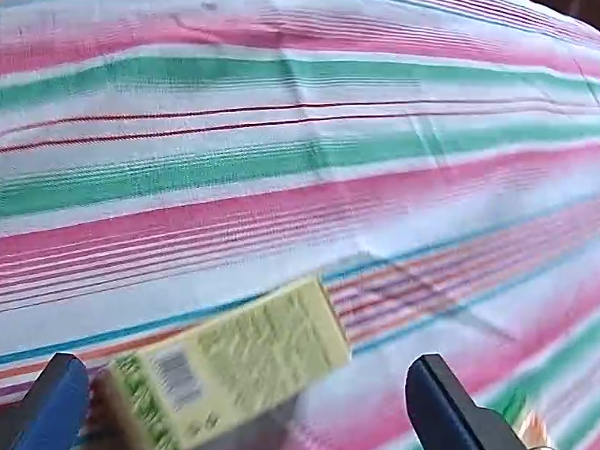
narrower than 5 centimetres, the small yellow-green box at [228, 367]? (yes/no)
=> yes
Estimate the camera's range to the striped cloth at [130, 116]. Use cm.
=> 17.9 centimetres
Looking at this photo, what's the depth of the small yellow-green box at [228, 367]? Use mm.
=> 129 millimetres
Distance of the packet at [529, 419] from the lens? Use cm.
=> 18.5 centimetres
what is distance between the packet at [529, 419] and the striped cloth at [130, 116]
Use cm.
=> 22.0 centimetres
